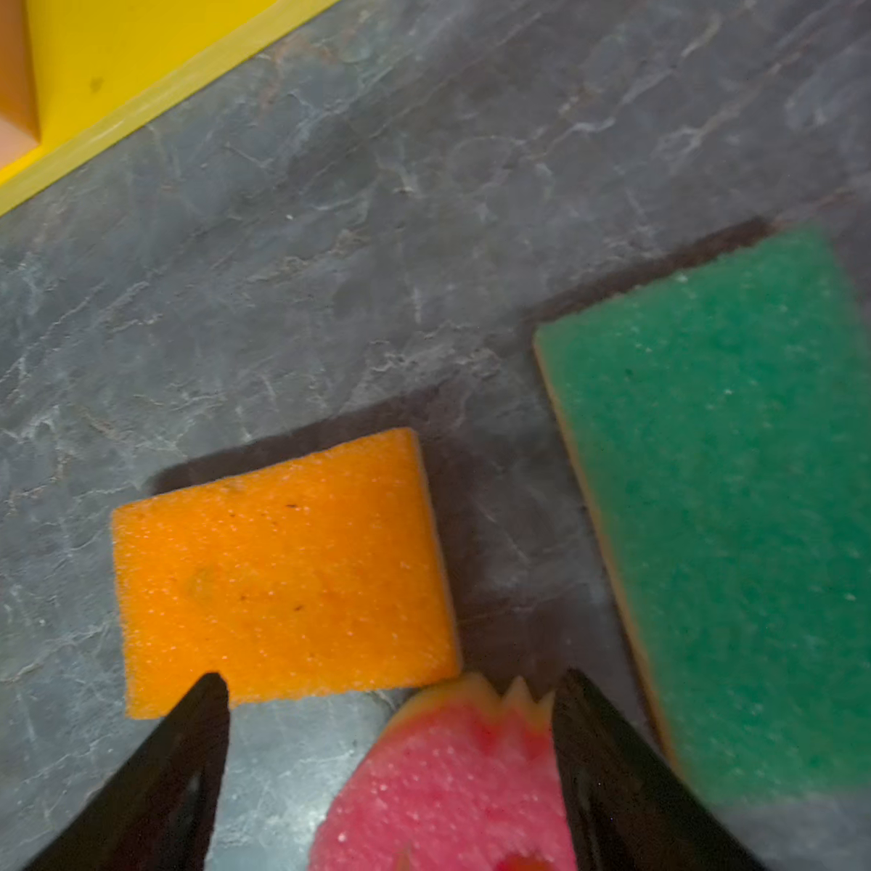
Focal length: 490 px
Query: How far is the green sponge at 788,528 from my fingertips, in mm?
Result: 99 mm in a straight line.
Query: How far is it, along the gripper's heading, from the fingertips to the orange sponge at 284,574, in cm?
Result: 5.5 cm along the approach axis.
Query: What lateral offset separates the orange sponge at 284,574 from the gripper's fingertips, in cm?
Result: Maybe 2.9 cm left.
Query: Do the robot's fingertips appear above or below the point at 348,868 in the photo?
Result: The robot's fingertips appear above the point at 348,868 in the photo.
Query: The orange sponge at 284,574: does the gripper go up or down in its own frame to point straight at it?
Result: The gripper should go down.
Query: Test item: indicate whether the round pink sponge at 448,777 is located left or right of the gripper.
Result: Right, that's it.
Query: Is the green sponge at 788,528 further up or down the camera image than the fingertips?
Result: The green sponge at 788,528 is further up in the camera image.
